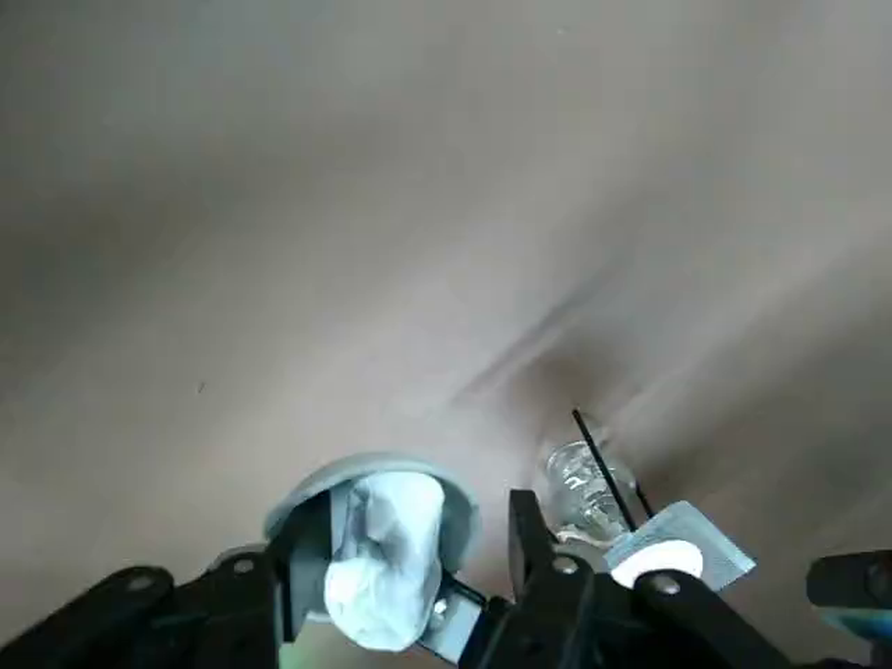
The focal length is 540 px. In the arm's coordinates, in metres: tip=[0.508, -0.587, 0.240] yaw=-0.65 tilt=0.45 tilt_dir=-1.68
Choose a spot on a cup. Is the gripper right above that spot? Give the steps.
Cup: pixel (456, 523)
Where the gripper would land: (419, 517)
Offset right in the image ≈ 0.014 m
Offset up in the image ≈ -0.016 m
Image right, in the arm's axes = (cos(yaw), sin(yaw)) = (cos(-0.65), sin(-0.65)) = (0.796, -0.605)
Image up, in the arm's axes = (-sin(yaw), cos(yaw)) = (0.605, 0.796)
Move = offset right · image right + offset up · image up = 0.014 · (0.796, -0.605) + (-0.016) · (0.605, 0.796) = (0.001, -0.021) m
Target = tip + move = (0.508, -0.587) + (0.001, -0.021) = (0.509, -0.608) m
Length of the move = √(0.001² + (-0.021)²) = 0.021 m
Lined up (within 0.02 m)? 0.021 ≥ 0.02, so no
